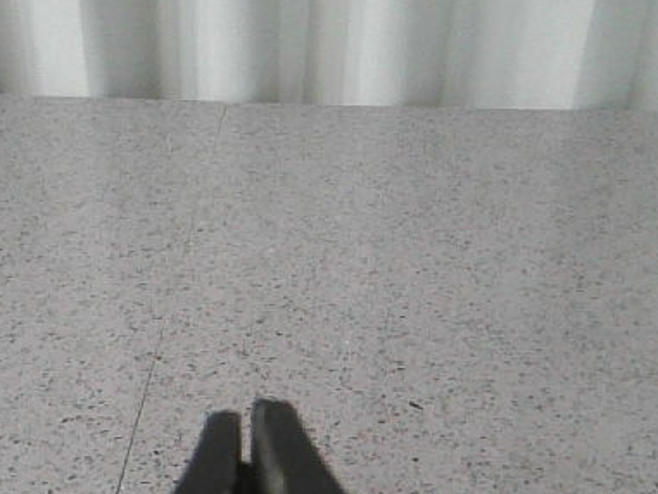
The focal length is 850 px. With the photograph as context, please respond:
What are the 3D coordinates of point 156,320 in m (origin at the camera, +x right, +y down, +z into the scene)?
(-0.089, 0.038, 0.433)

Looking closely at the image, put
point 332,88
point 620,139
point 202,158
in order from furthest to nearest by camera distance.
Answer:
point 332,88
point 620,139
point 202,158

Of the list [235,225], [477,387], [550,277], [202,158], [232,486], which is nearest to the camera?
[232,486]

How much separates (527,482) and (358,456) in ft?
0.223

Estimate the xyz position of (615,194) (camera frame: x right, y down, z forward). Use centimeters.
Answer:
(18.5, -3.5, 58.2)

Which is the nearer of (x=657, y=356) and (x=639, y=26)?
(x=657, y=356)

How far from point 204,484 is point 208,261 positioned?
1.307ft

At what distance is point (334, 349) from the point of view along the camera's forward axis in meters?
0.423

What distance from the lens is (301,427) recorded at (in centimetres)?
10.5

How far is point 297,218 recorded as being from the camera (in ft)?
1.750

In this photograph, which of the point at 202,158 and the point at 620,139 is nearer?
the point at 202,158

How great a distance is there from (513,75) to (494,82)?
1.6cm

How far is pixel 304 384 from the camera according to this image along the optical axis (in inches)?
15.71

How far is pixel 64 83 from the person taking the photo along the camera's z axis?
2.257 ft

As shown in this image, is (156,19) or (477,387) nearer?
(477,387)

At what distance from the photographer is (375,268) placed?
0.489 m

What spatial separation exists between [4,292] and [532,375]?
0.901 feet

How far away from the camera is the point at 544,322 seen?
454mm

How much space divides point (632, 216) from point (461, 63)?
224mm

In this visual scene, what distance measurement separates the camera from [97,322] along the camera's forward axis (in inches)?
16.93

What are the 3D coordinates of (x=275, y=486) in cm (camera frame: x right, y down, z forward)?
(-0.6, 2.5, 9.1)

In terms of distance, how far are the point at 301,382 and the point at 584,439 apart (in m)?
0.124

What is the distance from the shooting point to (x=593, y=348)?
43.8cm
